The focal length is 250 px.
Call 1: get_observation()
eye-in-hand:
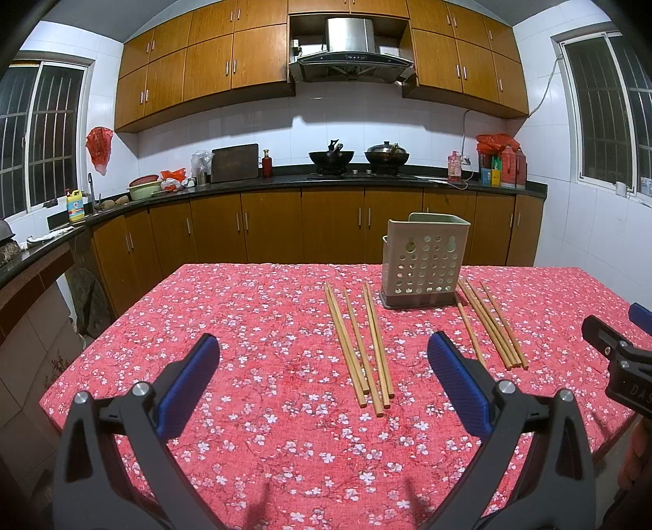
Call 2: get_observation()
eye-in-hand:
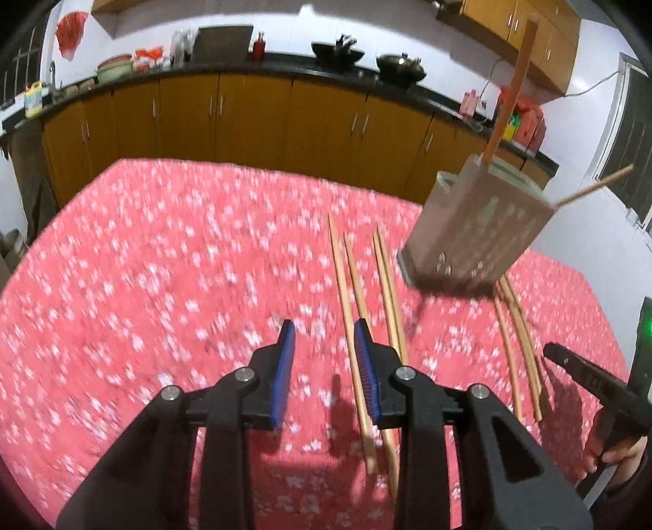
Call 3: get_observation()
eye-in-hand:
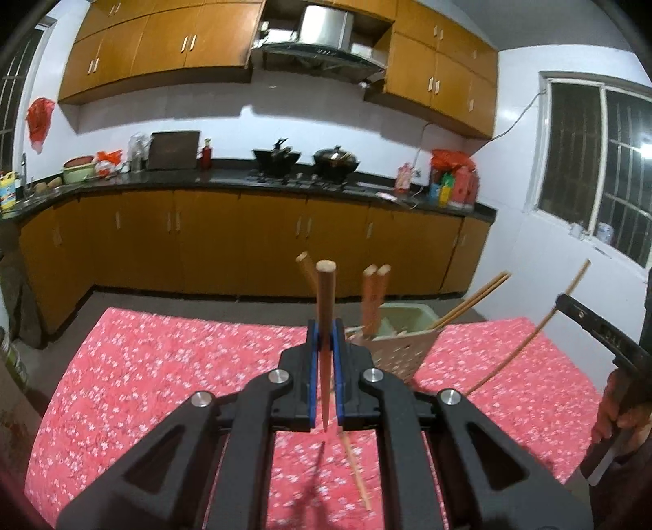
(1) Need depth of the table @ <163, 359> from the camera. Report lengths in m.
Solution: Maybe 0.33 m.
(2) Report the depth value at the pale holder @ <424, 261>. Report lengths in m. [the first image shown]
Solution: I'd estimate 0.36 m.
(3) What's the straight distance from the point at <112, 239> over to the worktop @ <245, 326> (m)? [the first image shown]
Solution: About 1.39 m apart.
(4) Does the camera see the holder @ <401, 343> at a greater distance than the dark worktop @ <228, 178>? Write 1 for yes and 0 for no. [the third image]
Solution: 0
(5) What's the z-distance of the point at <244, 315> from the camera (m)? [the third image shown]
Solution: I'd estimate 1.45 m.
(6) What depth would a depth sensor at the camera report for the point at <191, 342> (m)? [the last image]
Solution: Roughly 0.38 m.
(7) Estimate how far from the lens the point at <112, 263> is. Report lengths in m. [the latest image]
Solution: 1.19 m, roughly.
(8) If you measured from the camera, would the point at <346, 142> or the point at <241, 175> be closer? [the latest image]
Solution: The point at <241, 175> is the nearer one.
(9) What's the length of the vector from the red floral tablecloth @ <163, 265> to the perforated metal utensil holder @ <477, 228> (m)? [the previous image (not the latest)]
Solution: It comes to 0.28 m.
